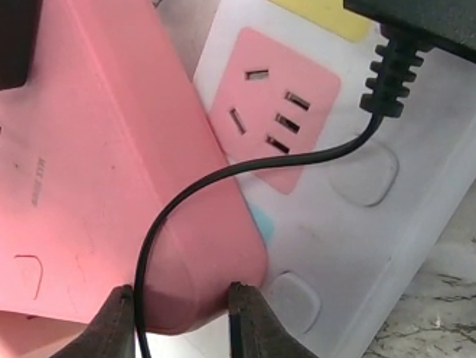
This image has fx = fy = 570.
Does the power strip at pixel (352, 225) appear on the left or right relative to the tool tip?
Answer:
right
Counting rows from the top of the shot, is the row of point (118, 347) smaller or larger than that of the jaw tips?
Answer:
larger
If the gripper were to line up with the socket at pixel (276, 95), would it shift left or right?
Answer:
right
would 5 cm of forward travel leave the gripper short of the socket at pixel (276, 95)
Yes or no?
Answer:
no
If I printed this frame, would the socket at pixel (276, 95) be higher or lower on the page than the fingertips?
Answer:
higher
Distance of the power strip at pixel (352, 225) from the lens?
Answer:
13.5 cm
